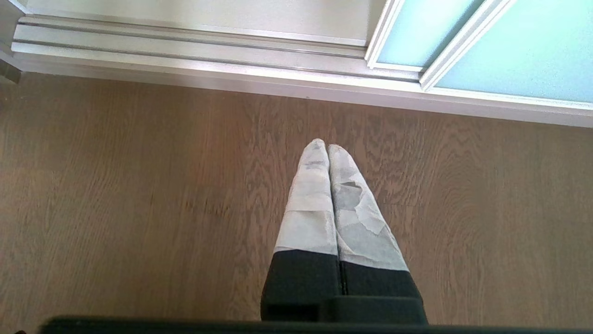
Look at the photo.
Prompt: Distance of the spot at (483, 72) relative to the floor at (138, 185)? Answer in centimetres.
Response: 68.3 cm.

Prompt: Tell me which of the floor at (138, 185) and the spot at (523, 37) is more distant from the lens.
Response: The floor at (138, 185).

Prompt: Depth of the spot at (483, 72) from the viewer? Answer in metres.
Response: 0.511 m.

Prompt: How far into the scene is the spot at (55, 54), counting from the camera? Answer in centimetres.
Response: 59.8 cm.

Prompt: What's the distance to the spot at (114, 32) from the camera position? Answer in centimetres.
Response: 60.6 cm.

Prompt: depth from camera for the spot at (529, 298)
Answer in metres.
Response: 0.590 m.

